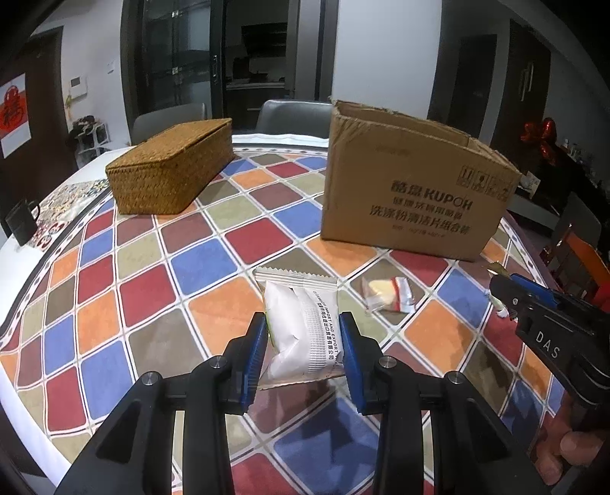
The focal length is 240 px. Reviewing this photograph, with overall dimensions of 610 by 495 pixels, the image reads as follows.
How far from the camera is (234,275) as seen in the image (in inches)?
9.51

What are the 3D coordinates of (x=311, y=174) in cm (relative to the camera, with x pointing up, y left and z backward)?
(16.1, -1.7, -42.7)

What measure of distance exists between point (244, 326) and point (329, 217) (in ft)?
0.485

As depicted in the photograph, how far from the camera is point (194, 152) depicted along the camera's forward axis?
12.46 inches

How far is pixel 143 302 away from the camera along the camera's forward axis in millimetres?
207

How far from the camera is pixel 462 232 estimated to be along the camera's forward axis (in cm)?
24.0

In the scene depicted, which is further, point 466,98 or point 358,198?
point 466,98

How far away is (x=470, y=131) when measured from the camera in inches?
78.36

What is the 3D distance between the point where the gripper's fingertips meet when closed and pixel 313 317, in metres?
0.031

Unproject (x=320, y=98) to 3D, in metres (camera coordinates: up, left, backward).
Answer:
(0.930, -0.106, -1.130)

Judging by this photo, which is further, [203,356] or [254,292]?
[254,292]

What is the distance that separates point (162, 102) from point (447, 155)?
1.946 metres

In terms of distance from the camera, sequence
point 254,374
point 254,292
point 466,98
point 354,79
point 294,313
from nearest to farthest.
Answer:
point 254,374 < point 294,313 < point 254,292 < point 354,79 < point 466,98

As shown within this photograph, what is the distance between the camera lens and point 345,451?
0.126 metres

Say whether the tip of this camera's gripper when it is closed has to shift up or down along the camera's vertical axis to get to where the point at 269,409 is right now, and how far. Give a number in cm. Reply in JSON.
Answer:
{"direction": "down", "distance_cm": 7.9}

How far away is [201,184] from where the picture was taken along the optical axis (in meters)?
0.365

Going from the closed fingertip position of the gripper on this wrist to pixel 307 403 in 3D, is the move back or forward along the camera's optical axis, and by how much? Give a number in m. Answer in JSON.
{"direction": "forward", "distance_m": 0.024}

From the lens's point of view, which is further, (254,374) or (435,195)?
(435,195)

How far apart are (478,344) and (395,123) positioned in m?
0.313

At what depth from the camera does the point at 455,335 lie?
0.195 m

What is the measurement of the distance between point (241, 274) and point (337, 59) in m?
1.340

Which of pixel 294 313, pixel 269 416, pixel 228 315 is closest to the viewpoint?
pixel 294 313

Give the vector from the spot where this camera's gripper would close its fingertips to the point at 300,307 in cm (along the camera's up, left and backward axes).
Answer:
(1.3, 0.0, 2.6)

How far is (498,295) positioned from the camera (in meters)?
0.137

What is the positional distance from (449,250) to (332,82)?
1.259 meters

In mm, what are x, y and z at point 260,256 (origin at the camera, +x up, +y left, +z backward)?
(2, 48, -264)

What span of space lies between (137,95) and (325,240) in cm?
204.2
